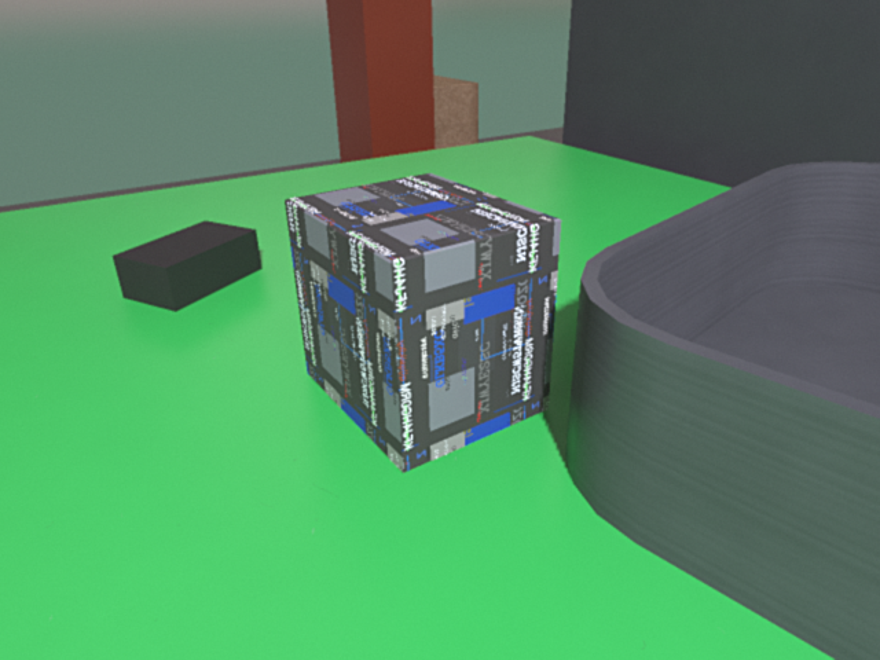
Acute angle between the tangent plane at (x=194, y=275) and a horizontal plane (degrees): 90 degrees
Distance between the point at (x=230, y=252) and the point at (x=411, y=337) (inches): 9.7in
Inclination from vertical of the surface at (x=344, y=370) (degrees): 0 degrees
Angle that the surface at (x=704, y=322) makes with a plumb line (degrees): 1 degree
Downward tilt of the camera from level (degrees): 27 degrees
